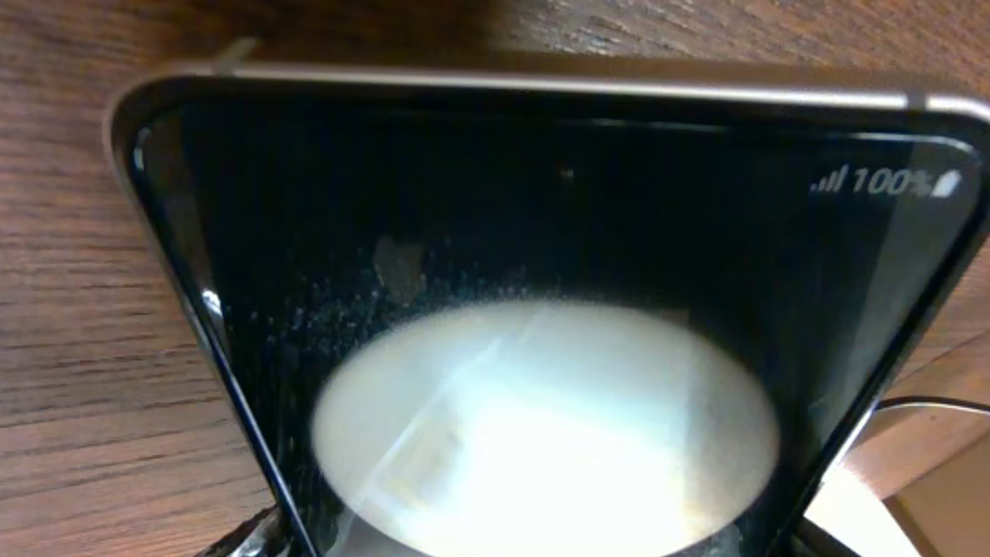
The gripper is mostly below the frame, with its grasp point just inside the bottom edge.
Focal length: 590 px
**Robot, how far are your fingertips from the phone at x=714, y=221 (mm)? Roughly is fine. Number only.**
60

